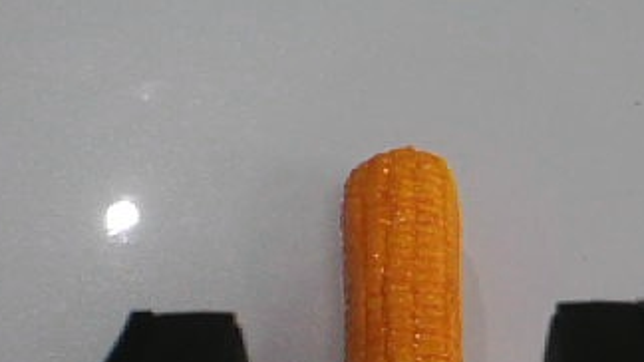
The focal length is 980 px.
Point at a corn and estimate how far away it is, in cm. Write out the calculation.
Position in the image: (404, 237)
Endpoints: (347, 348), (460, 345)
Apparent size = sqrt((460 - 347)^2 + (348 - 345)^2) = 113 px
Actual size ≈ 3.7 cm
Depth = focal length * actual size / apparent size = 980 * 3.7 / 113 = 32.1 cm
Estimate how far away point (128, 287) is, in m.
0.37
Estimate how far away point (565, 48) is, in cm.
45.1
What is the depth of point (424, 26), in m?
0.46
